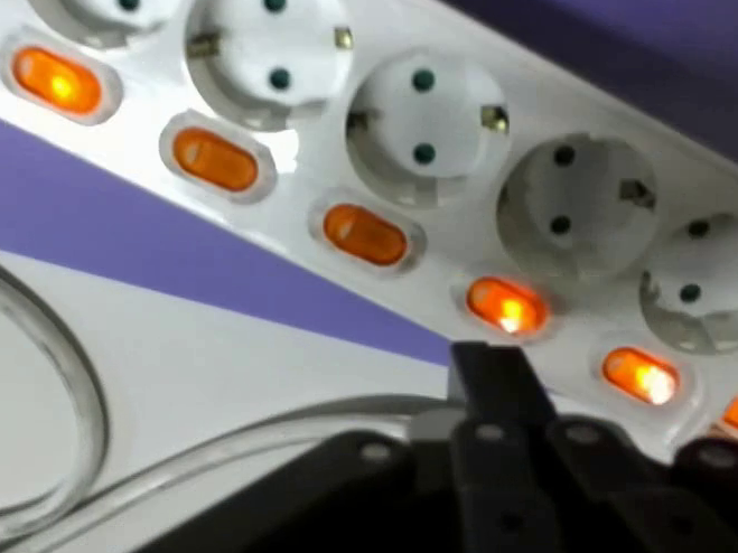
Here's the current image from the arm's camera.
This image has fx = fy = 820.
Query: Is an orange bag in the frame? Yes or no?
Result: No
Query: Looking at this photo, is the spot at pixel (493, 372) or the glowing orange switch at (507, 305) farther from where the picture was taken?
Result: glowing orange switch at (507, 305)
Query: What's the depth of the spot at pixel (445, 467) in this frame? Answer in cm.
Result: 12.6
